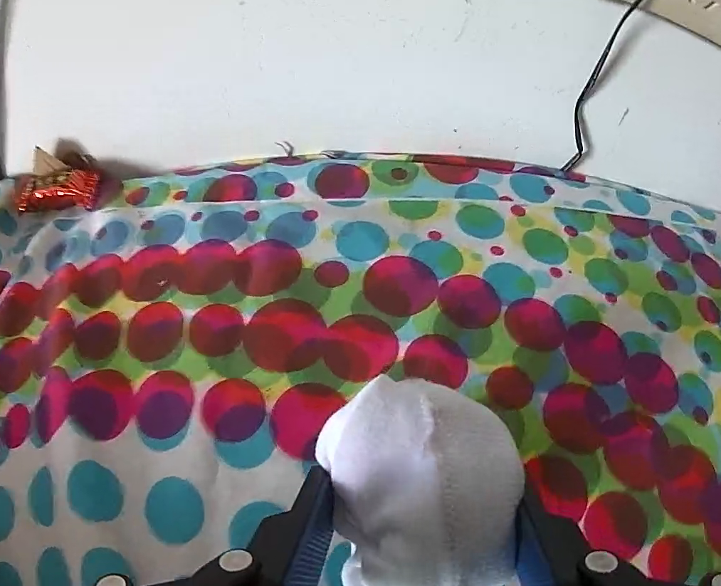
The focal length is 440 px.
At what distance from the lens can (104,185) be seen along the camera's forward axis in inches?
9.48

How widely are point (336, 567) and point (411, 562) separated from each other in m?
0.05

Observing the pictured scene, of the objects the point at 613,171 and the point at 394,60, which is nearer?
the point at 394,60

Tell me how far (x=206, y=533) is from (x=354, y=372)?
0.265 ft

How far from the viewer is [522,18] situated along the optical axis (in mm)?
170

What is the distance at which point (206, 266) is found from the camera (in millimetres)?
196

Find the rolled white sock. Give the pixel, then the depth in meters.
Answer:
(425, 503), 0.086 meters

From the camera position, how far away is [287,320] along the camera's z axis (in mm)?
177

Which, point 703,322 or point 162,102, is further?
point 162,102

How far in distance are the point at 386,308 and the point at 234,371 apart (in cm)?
6.6

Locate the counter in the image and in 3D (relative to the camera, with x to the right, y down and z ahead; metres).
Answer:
(155, 510), at (-0.076, 0.073, 0.130)

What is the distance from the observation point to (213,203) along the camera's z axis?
8.73 inches

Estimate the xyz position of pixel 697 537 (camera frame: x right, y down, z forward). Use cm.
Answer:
(13.2, 9.2, 11.3)

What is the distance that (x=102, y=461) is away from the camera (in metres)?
0.14

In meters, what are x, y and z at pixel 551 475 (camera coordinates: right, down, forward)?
(0.068, 0.064, 0.135)

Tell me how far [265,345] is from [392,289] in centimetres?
5.8

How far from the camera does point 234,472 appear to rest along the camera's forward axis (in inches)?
5.48

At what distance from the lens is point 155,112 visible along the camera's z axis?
0.713 ft

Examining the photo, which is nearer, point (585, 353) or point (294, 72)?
point (585, 353)

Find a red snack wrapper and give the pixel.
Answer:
(59,189)
